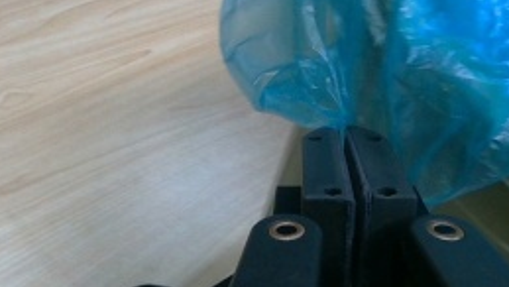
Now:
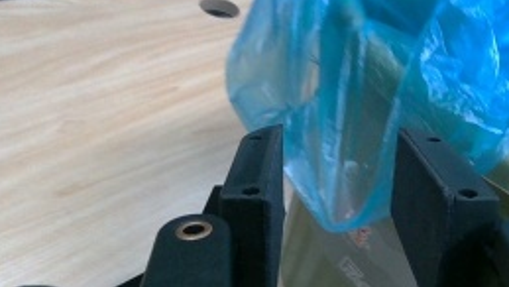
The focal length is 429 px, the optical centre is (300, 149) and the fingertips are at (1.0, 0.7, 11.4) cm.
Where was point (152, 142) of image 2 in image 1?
[118, 122]
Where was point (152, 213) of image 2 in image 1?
[119, 215]
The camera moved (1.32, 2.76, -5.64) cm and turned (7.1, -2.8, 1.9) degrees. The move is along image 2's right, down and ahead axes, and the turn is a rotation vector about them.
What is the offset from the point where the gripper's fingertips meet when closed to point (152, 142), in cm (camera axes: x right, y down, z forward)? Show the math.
In image 1: (118, 122)
Lens distortion: small
With the camera's turn undone = (118, 122) rotated by (-7.1, 2.8, -1.9) degrees = (142, 181)
Shift in y = 181 - 142 = 39 px
Pixels from centre = 181 - 149 = 32 px
Depth = (focal length * move down - pixels from centre * move ahead) / shift = (429 * 2.76 - 32 * (-5.64)) / 39 = (1184.04 - (-180.48)) / 39 = 1364.52 / 39 = 35.0 cm
Right of the camera ~ -12.2 cm
Down from the camera ~ -0.6 cm
From the fingertips = (right, down, depth) - fingertips = (-12.2, -0.6, 35.0) - (1.0, 0.7, 11.4) = (-13.2, -1.3, 23.6) cm
Between the fingers? no
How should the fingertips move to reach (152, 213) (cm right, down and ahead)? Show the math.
In image 1: (119, 215)
Lens distortion: small
With the camera's turn undone = (119, 215) rotated by (-7.1, 2.8, -1.9) degrees = (142, 275)
Shift in y = 275 - 213 = 62 px
Pixels from centre = 275 - 149 = 126 px
Depth = (focal length * move down - pixels from centre * move ahead) / shift = (429 * 2.76 - 126 * (-5.64)) / 62 = (1184.04 - (-710.64)) / 62 = 1894.68 / 62 = 30.6 cm
Right of the camera = (x - centre x) * depth / focal length = (152 - 300) * 30.6 / 429 = -10.6 cm
Down from the camera = (y - centre y) * depth / focal length = (213 - 149) * 30.6 / 429 = 4.6 cm
From the fingertips = (right, down, depth) - fingertips = (-10.6, 4.6, 30.6) - (1.0, 0.7, 11.4) = (-11.6, 3.9, 19.2) cm
Between the fingers? no
